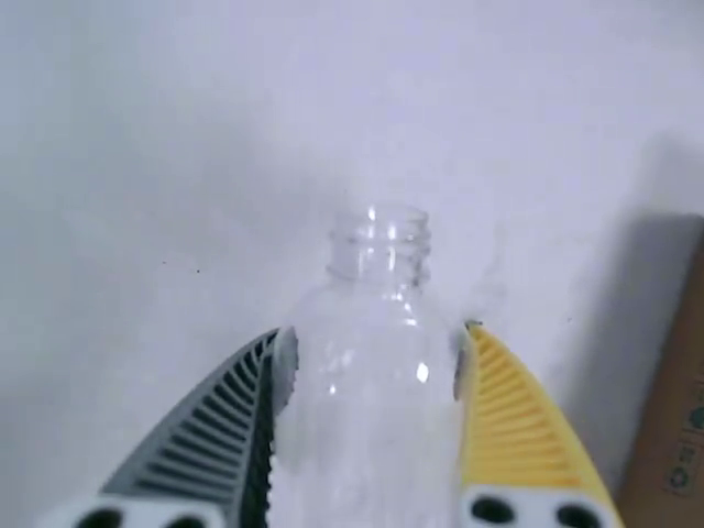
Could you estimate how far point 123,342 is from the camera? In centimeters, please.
Approximately 18.3 centimeters.
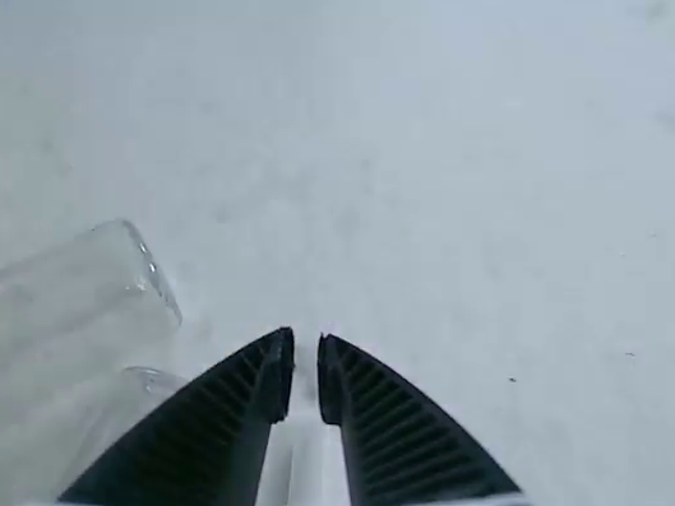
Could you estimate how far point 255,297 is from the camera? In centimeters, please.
Approximately 22.5 centimeters.
